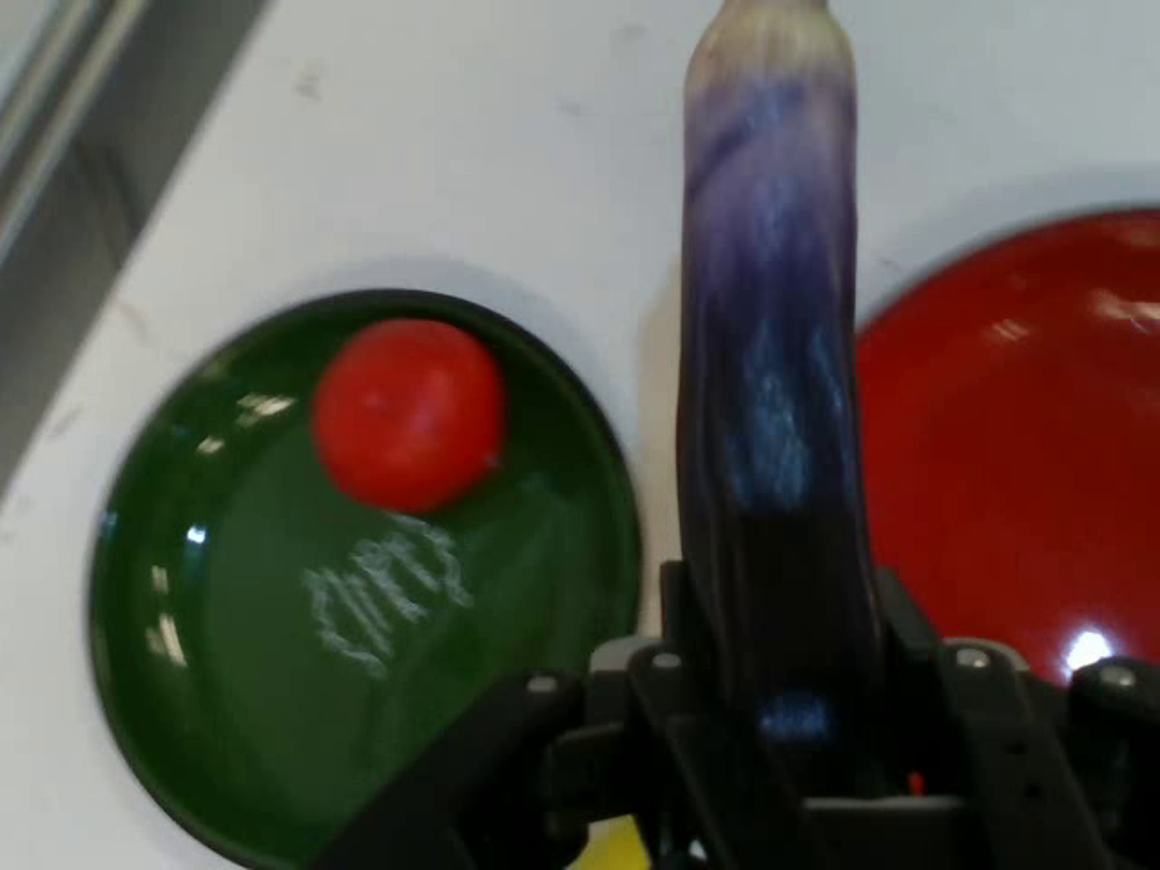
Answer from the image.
If I'm looking through this camera, how far away is the tomato? [cm] about 38.7 cm
Is the tomato's width bigger than 10 cm? Return a boolean. false
How far is the red plate near x=1015, y=472 from me, looking through this camera? [cm] about 38.9 cm
What distance separates the green plate near x=202, y=689 from the camera? [cm] about 44.3 cm
How far does the camera sit from the eggplant? [cm] about 15.3 cm
Give an estimate of the distance between the red plate near x=1015, y=472 and the green plate near x=202, y=689. [cm] about 32.2 cm
